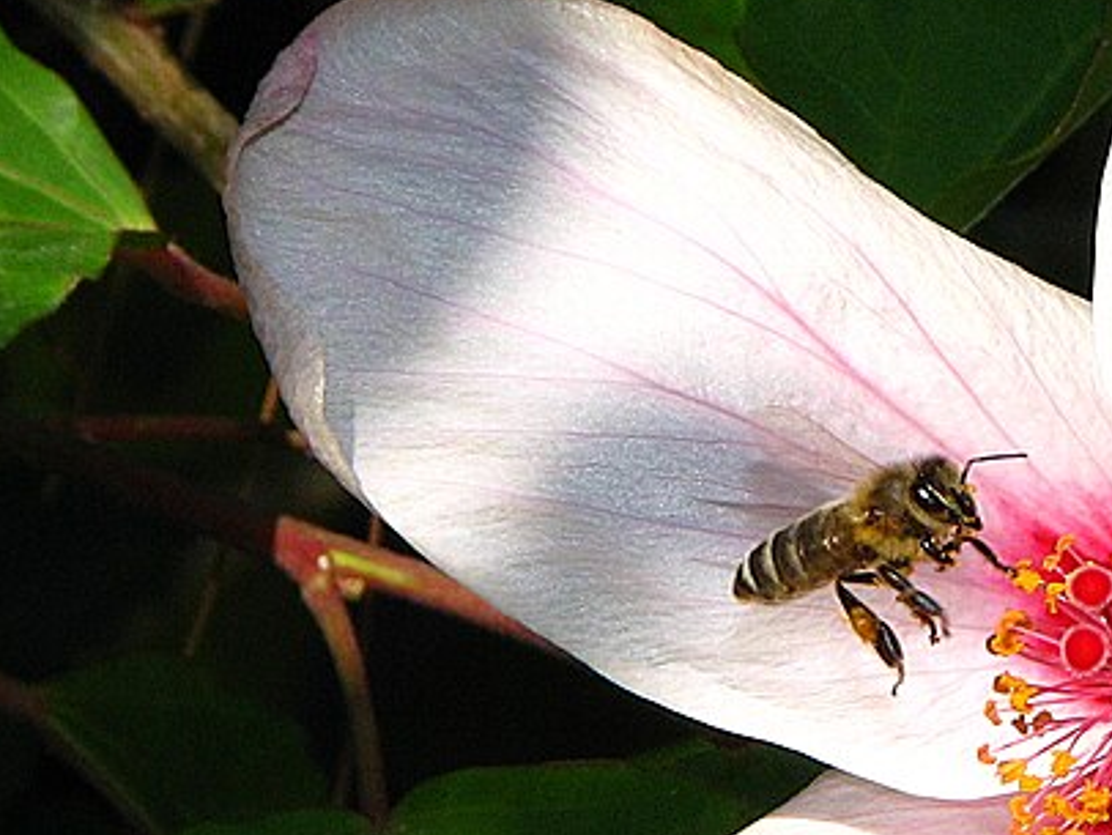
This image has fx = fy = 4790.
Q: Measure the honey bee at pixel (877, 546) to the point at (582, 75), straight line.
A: about 2.7 cm
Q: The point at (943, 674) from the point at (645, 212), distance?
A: about 2.8 cm
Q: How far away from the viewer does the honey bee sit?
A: about 23.0 cm
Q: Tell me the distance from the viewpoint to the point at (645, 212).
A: about 23.0 cm
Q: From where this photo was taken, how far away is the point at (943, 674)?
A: about 24.0 cm
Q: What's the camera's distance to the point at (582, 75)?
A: about 22.9 cm
